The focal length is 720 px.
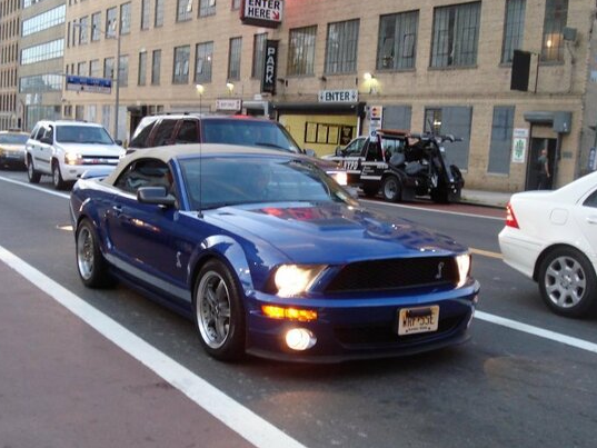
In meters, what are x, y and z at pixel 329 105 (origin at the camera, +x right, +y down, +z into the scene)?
(1.49, -5.70, 34.72)

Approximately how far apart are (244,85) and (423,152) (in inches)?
864

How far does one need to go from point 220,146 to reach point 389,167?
14.8m

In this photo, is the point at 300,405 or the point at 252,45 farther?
the point at 252,45

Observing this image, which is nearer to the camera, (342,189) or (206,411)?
(206,411)

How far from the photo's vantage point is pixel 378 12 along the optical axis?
3231 centimetres

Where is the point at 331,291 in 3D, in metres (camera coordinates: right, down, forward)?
(0.21, 0.43, 4.64)

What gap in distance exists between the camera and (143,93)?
52.5 meters

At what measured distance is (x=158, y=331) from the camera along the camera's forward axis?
5.89 meters

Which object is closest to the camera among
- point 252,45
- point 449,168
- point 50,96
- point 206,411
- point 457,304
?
point 206,411

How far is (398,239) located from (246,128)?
783 centimetres

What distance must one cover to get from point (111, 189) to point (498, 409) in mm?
4357

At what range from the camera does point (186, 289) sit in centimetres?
549

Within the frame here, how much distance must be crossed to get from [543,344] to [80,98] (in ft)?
210

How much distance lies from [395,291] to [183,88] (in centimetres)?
4425

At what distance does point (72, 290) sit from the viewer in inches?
287

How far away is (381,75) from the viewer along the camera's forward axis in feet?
105

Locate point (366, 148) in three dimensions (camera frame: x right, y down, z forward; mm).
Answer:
(2058, -2294, 22005)

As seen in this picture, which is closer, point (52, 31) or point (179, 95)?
point (179, 95)

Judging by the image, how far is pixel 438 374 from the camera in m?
5.00

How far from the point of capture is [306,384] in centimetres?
471

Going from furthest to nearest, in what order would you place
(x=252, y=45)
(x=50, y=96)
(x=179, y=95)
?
(x=50, y=96)
(x=179, y=95)
(x=252, y=45)

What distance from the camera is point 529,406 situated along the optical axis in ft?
14.6
